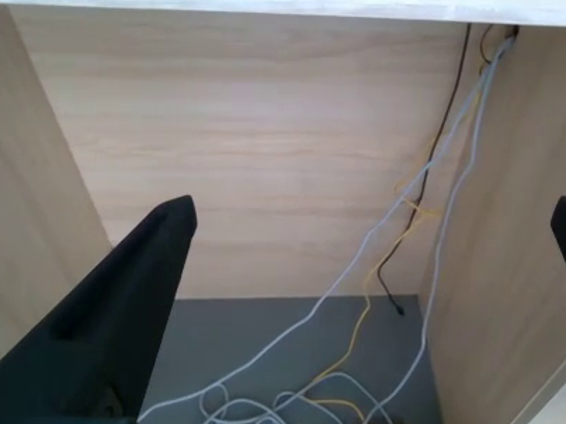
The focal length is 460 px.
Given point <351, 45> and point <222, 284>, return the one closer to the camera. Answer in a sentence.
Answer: Between point <351, 45> and point <222, 284>, the one closer to the camera is point <351, 45>.
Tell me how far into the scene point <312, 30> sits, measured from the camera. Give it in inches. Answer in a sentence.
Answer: From where the picture was taken, point <312, 30> is about 28.1 inches away.
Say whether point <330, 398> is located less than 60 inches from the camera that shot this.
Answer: yes
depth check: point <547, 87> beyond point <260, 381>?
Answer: no
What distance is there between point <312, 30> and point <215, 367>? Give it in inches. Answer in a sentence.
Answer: distance from point <312, 30> to point <215, 367> is roughly 29.1 inches
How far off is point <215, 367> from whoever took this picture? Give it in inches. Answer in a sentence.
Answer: Point <215, 367> has a depth from the camera of 41.8 inches.
